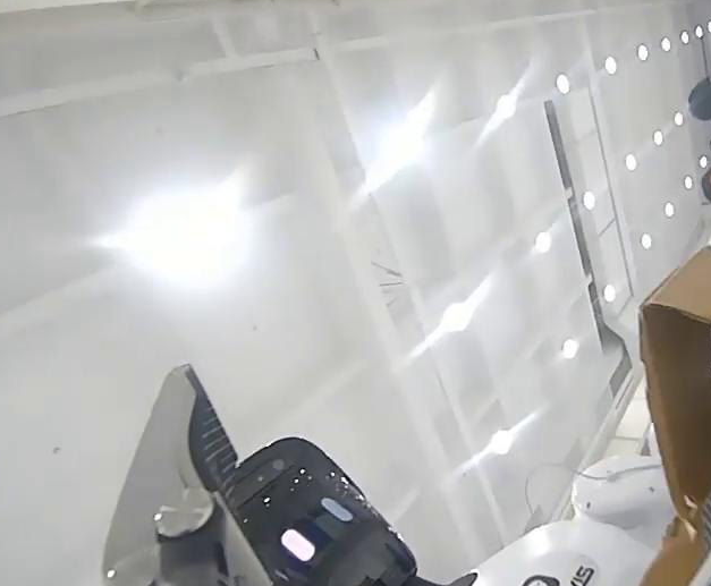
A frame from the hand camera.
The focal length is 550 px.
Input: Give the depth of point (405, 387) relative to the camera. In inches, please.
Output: 169.6 in.
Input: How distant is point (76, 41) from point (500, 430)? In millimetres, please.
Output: 4185 mm.
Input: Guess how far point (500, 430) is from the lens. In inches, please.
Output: 188.1 in.
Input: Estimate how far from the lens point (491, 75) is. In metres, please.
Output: 5.087 m.
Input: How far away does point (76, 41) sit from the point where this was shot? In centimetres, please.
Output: 343.3 cm.
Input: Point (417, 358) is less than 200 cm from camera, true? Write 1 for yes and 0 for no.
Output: 0
